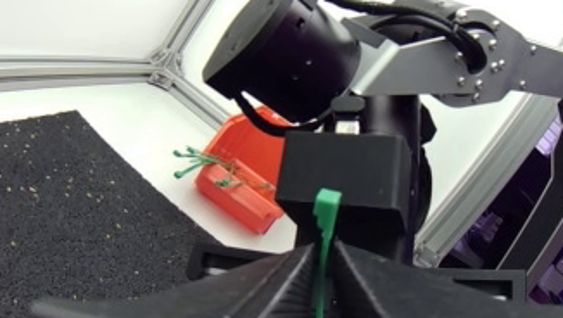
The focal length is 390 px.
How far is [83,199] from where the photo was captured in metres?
0.40

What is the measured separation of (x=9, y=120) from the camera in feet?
1.39

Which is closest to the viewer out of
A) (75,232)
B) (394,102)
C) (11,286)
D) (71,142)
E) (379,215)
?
(379,215)

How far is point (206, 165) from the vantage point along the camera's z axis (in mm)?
544

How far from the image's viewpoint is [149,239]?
417mm

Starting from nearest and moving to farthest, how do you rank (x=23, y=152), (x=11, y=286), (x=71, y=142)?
(x=11, y=286) < (x=23, y=152) < (x=71, y=142)

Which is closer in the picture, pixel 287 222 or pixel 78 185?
pixel 78 185

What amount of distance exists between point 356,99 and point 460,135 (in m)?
0.71

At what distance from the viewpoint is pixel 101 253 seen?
0.35m

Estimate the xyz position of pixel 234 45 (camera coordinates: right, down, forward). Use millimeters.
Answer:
(-23, -53, 179)

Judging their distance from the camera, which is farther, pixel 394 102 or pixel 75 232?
pixel 75 232

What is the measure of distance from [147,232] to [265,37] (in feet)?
1.08

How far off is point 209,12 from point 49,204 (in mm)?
624

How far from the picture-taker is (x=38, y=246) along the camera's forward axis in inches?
11.97

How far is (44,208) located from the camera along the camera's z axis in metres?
0.34

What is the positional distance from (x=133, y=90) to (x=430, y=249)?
0.71 meters

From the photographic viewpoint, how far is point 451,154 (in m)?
0.78

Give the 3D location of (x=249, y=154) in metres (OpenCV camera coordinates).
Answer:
(-0.062, -0.008, 0.755)

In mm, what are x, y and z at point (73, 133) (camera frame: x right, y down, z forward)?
(-284, -31, 479)

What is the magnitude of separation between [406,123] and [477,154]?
665mm

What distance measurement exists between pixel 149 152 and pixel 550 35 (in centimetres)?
82.6

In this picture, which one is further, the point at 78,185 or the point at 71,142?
the point at 71,142

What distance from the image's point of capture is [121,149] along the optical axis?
1.814 ft
